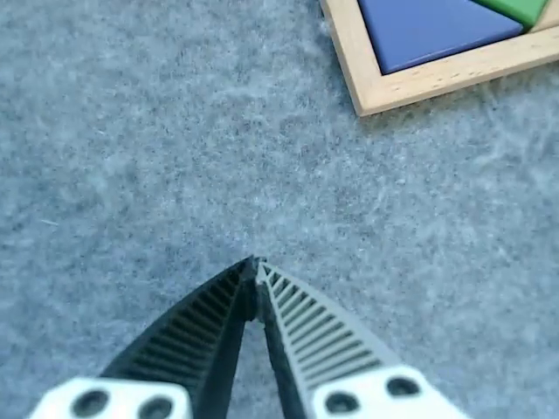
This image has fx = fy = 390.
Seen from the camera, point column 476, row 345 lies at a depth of 5 inches.
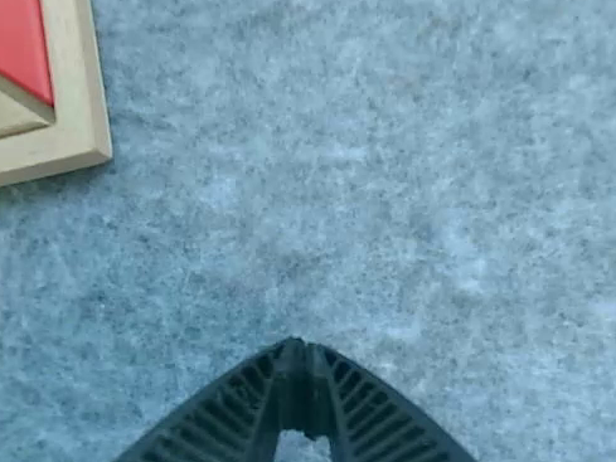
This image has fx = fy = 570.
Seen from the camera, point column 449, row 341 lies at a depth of 5 inches.
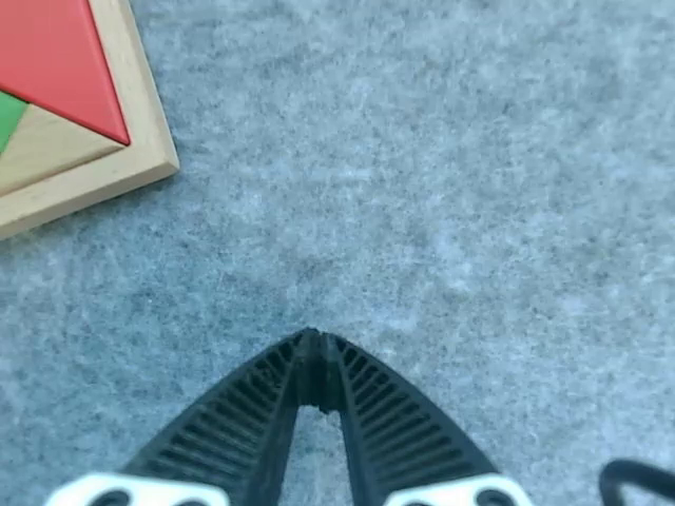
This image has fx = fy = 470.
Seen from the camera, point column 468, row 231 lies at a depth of 6 inches.
